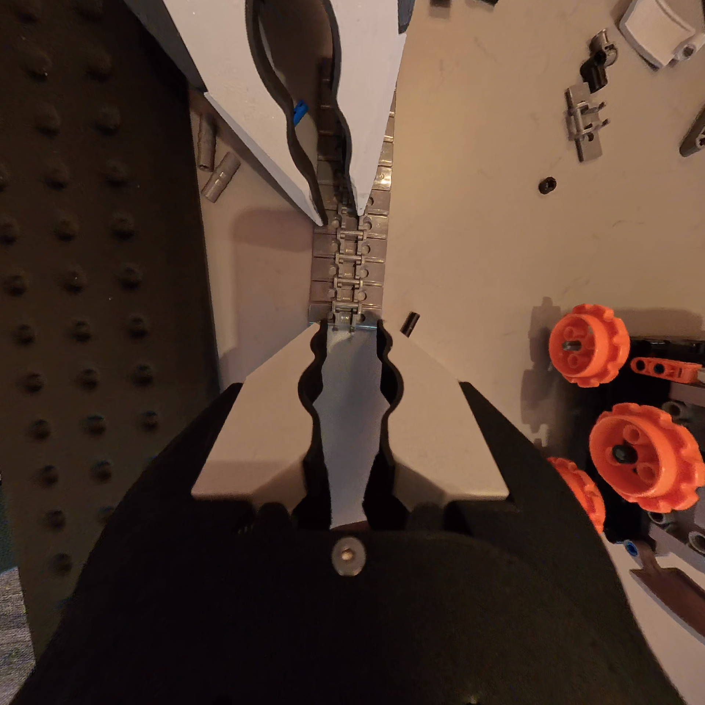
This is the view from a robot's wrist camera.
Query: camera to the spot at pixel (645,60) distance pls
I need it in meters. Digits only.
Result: 0.159
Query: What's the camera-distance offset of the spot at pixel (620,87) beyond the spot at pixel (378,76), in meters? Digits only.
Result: 0.063
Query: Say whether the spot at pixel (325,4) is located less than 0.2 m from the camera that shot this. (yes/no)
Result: Yes.
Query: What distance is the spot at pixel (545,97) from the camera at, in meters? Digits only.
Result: 0.158
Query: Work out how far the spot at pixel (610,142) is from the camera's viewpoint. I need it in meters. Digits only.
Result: 0.162
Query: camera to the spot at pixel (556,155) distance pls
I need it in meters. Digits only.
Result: 0.161
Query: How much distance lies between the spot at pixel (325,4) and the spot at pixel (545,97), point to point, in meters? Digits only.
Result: 0.136
